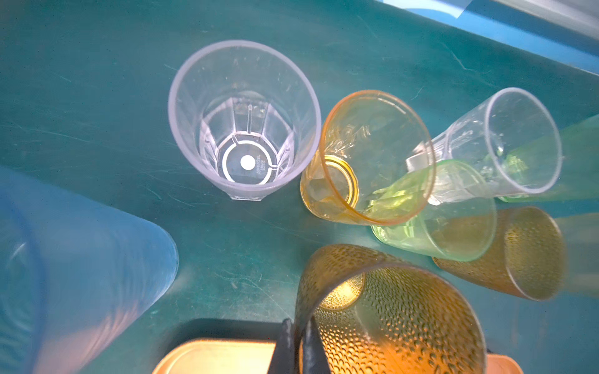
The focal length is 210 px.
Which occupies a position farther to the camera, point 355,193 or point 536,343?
point 536,343

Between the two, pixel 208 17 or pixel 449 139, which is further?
pixel 208 17

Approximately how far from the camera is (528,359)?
25.2 centimetres

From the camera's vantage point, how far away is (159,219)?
0.180m

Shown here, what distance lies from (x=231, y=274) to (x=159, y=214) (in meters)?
0.078

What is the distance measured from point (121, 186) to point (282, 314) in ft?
0.571

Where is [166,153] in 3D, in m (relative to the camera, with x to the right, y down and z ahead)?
(-0.116, -0.044, 0.188)

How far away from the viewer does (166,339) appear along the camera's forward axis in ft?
0.555

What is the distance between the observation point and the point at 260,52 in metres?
0.127

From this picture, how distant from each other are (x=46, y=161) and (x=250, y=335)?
0.212m

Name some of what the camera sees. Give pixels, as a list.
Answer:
- small amber tumbler [372, 159]
- tall frosted bluish tumbler [64, 258]

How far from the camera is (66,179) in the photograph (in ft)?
0.553

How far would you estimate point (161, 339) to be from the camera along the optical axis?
0.168 meters

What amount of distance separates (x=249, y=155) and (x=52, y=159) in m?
0.155

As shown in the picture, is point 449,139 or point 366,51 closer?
point 449,139

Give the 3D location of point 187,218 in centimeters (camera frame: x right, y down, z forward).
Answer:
(-9.6, 1.1, 18.5)

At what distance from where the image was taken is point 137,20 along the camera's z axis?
0.198 m

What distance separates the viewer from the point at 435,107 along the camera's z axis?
271 mm
